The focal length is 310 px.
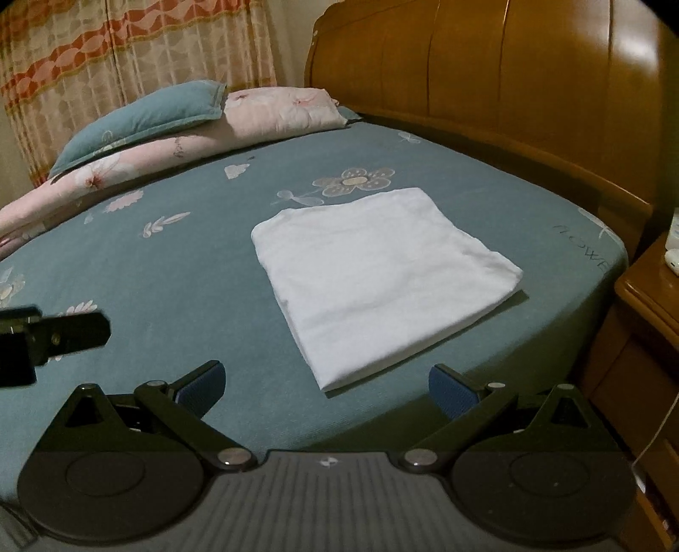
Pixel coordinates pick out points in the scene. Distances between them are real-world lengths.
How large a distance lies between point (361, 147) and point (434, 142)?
19.0cm

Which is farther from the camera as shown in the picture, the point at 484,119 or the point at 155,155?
the point at 155,155

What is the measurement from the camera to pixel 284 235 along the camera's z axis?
0.374 meters

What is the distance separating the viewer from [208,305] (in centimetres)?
32.9

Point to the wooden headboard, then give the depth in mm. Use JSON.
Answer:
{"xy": [509, 84], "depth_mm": 471}

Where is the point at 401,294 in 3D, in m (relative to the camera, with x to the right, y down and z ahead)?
(0.063, 0.003, 0.266)

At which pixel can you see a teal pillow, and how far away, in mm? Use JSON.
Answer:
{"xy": [140, 122], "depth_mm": 817}

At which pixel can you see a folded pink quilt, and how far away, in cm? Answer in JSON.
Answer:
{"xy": [271, 112], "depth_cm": 95.7}

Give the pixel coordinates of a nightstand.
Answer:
(644, 305)

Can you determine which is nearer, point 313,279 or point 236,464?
point 236,464

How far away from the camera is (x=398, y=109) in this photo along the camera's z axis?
2.853 ft

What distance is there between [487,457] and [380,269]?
247 mm

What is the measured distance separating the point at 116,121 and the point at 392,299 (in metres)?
1.134

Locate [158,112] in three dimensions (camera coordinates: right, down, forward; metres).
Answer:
(-0.562, -0.593, 0.821)

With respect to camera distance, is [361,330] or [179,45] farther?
[179,45]

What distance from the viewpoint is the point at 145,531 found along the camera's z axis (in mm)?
33

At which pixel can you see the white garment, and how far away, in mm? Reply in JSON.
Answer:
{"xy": [377, 275], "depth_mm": 287}

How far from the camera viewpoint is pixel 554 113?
0.402 meters

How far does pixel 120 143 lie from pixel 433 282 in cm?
109.6

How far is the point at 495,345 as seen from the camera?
0.231 meters

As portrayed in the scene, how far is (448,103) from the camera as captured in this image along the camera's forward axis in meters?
0.660

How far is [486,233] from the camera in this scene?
35.1cm
